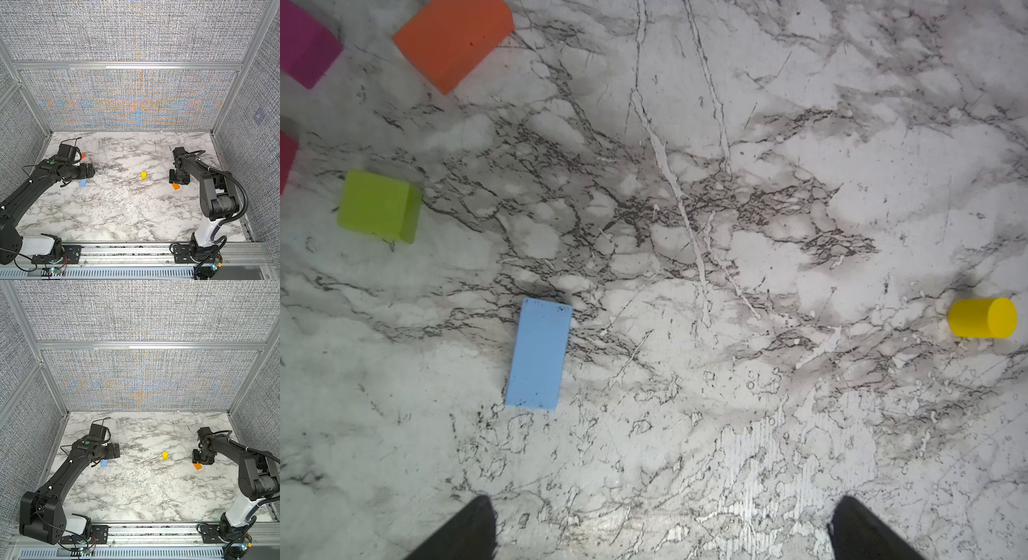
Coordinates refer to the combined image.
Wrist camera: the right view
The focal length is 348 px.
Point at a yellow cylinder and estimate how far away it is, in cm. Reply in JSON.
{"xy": [983, 318], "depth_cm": 26.9}
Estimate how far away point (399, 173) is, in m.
0.203
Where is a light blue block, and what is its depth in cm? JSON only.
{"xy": [539, 354], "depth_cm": 20.7}
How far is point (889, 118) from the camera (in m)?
0.281
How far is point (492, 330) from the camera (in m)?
0.215
